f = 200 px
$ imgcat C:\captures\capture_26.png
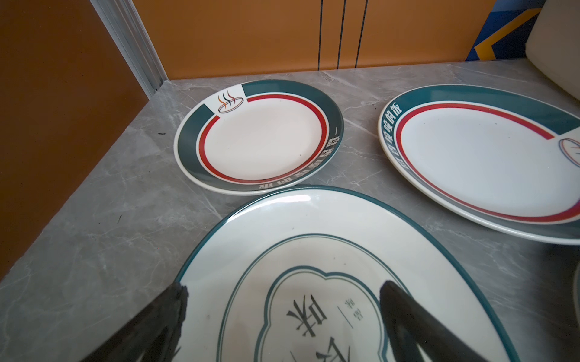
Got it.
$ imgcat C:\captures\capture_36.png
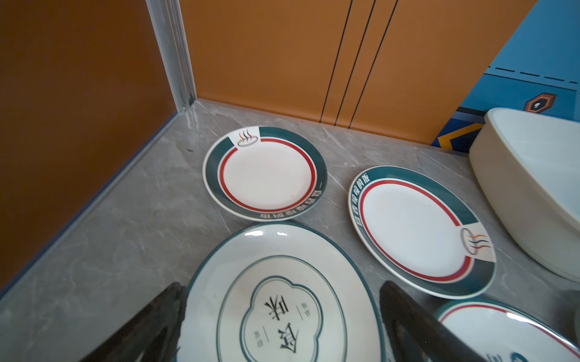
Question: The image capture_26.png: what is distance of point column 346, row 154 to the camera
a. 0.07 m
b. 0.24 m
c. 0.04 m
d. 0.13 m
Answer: b

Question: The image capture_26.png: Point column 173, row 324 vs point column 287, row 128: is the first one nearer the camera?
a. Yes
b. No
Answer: a

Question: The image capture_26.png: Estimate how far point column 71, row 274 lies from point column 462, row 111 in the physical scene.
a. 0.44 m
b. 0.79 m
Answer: a

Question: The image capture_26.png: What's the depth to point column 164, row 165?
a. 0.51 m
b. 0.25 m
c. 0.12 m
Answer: b

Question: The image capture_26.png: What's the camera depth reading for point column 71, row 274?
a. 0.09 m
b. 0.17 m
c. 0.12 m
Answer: b

